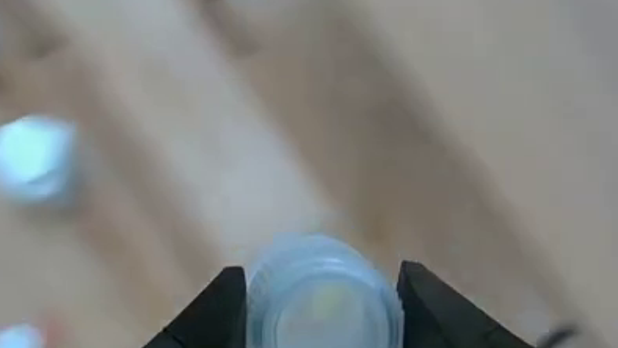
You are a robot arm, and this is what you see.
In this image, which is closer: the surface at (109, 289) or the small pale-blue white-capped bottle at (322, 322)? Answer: The small pale-blue white-capped bottle at (322, 322).
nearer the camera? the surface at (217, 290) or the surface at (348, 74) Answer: The surface at (217, 290).
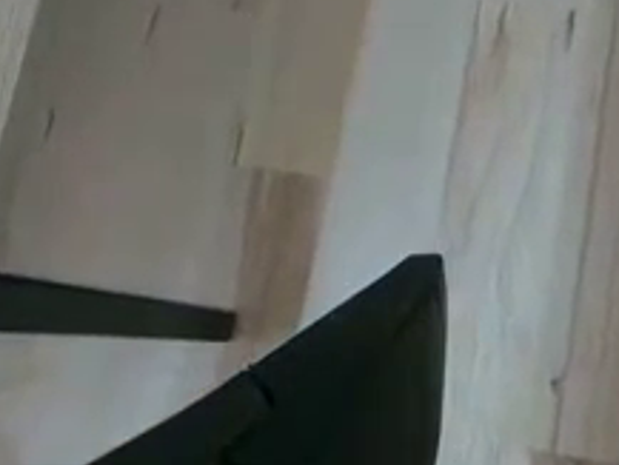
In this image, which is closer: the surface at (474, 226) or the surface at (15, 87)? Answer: The surface at (15, 87).
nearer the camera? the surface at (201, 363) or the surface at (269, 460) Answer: The surface at (269, 460).
